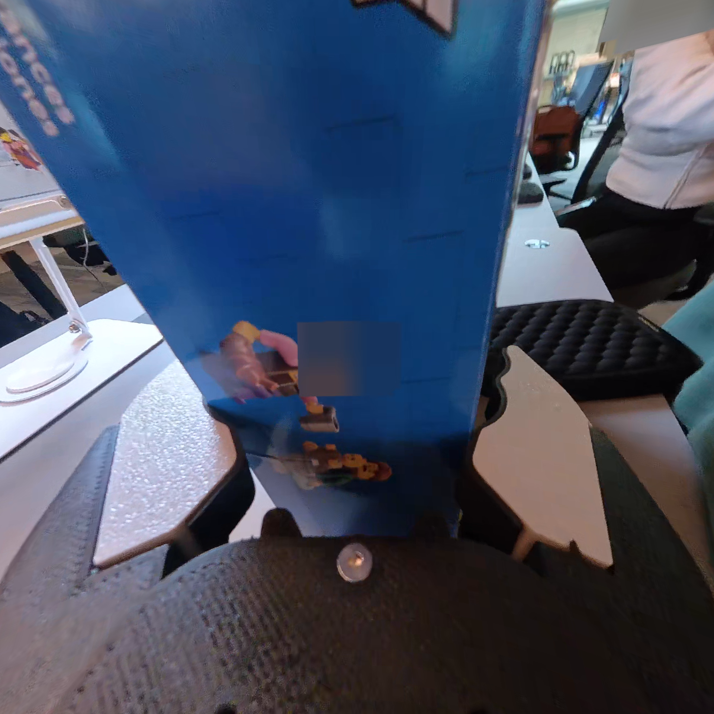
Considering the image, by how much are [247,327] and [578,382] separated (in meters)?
0.260

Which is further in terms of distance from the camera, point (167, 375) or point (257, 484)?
point (257, 484)

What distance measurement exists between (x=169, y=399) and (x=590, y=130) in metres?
4.827

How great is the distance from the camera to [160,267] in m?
0.058

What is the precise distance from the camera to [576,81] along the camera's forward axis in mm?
2742

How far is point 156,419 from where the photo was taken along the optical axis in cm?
8.2

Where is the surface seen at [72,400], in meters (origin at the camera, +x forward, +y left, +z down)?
(0.306, 0.291, 0.044)

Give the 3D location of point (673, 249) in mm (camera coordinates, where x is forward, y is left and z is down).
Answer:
(803, -849, -288)

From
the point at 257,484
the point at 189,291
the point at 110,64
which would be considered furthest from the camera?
the point at 257,484

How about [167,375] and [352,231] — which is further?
[167,375]

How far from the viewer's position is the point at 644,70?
0.636 meters

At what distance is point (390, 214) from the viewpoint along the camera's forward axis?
0.163ft

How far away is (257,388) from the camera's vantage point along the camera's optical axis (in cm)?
7.7

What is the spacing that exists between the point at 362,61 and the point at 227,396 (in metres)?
0.073

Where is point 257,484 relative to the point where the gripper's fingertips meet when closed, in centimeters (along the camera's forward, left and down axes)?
(6.9, 7.0, 10.0)

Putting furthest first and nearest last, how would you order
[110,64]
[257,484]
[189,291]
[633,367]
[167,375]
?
[633,367] → [257,484] → [167,375] → [189,291] → [110,64]

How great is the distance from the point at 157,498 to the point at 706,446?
27.6 centimetres

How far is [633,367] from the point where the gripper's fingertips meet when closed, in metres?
0.235

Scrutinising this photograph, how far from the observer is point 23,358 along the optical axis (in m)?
0.377

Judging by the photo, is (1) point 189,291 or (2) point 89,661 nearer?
(2) point 89,661

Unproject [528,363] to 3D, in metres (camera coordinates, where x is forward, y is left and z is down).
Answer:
(0.106, -0.061, 0.002)

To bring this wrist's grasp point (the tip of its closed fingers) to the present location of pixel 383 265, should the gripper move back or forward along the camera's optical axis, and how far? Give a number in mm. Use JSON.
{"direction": "back", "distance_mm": 89}

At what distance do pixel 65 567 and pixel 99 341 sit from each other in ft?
1.476

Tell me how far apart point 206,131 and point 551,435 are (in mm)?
97

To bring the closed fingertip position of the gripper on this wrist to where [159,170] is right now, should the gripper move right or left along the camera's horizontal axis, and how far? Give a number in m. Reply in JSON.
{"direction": "left", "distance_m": 0.031}

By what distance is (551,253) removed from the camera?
44.6 centimetres

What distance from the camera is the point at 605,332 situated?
0.888ft
